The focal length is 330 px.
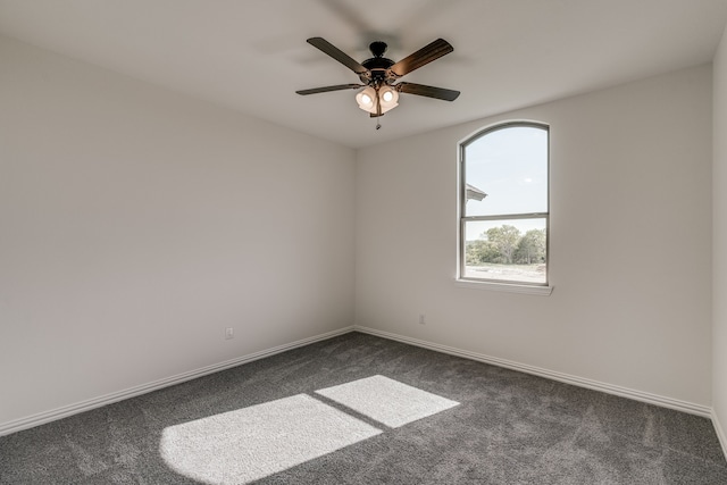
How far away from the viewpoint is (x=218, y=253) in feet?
10.9

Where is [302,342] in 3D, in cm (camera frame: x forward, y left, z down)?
(410, 75, 123)

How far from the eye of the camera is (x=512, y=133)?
355cm

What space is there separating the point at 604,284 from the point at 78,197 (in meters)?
4.33

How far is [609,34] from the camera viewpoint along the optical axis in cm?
215

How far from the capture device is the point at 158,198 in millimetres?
2924

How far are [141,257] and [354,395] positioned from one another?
2.15m

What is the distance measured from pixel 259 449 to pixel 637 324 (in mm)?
3047

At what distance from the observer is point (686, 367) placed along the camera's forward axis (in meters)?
2.55

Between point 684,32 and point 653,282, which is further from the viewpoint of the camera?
point 653,282

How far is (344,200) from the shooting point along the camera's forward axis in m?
4.67

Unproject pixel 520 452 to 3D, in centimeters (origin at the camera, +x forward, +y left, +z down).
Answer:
(205, -97, 130)

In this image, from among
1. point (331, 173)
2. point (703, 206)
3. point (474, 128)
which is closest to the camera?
point (703, 206)

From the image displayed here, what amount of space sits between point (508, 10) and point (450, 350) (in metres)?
3.23

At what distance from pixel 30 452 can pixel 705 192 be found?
4.89 metres

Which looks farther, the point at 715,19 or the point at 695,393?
the point at 695,393

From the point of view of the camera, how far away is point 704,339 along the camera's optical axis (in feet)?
8.14

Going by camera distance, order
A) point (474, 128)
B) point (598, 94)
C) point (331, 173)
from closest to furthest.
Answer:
point (598, 94), point (474, 128), point (331, 173)

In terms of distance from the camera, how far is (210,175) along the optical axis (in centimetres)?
327

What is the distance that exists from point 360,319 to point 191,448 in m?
2.90

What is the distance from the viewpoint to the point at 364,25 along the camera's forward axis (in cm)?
208

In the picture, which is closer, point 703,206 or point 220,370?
point 703,206

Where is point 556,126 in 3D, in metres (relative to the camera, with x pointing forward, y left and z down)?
(3.15, -1.83, -1.10)
